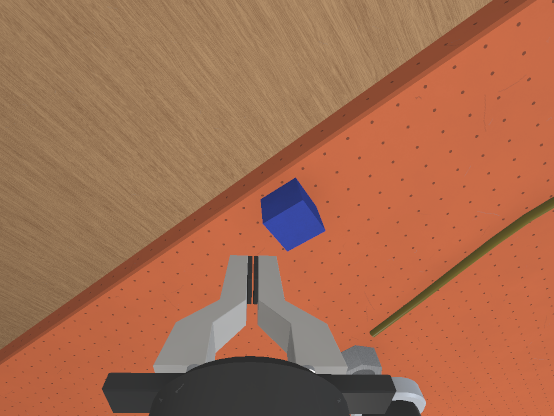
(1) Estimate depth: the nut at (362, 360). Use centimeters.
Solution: 29.0 centimeters
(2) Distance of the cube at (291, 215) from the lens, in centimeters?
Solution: 17.0 centimeters
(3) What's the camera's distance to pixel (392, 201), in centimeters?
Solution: 20.6 centimeters
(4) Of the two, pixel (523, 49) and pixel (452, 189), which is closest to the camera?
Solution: pixel (523, 49)
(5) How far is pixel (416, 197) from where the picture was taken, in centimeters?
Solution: 20.6 centimeters
